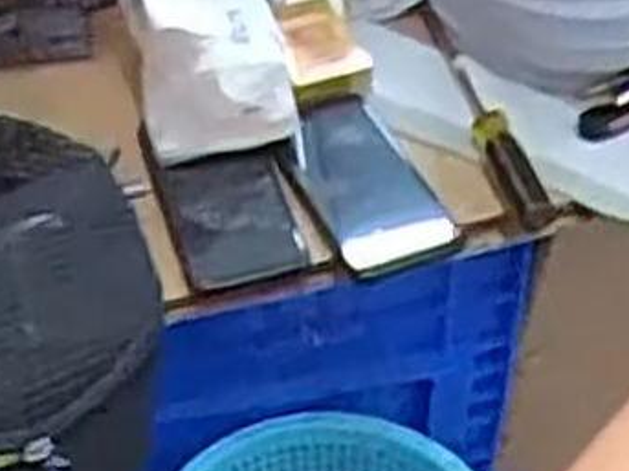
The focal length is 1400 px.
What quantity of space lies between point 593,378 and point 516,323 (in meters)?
0.162

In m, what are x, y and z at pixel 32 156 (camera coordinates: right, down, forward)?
(-0.107, -0.030, 0.527)

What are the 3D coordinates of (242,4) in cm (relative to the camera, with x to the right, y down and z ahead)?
(-4.6, -14.7, 89.1)

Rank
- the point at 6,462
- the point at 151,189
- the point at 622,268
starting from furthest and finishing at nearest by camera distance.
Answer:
the point at 622,268, the point at 151,189, the point at 6,462

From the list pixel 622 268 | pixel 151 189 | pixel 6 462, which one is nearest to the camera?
pixel 6 462

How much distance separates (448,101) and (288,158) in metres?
0.116

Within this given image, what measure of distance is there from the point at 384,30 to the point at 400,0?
0.039 meters

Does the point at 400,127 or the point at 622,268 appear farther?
the point at 622,268

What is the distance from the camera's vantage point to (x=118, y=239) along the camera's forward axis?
473 mm

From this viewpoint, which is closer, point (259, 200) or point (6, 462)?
point (6, 462)

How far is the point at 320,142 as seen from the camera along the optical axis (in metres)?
0.942

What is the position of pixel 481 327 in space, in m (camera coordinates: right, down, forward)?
(0.124, 0.068, 1.049)

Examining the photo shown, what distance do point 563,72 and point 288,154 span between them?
0.619 feet

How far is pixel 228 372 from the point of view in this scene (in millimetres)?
1015

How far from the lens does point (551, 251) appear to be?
0.978 metres

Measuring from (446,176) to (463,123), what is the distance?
0.045m

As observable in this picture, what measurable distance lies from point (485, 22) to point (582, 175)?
0.123 metres

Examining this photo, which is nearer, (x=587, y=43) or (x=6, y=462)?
(x=6, y=462)

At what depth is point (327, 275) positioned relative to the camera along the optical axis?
2.782 feet

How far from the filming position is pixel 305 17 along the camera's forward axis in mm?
993

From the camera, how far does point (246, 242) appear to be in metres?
0.972

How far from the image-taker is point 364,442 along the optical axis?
107.5 centimetres

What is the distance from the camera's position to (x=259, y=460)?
1058 mm
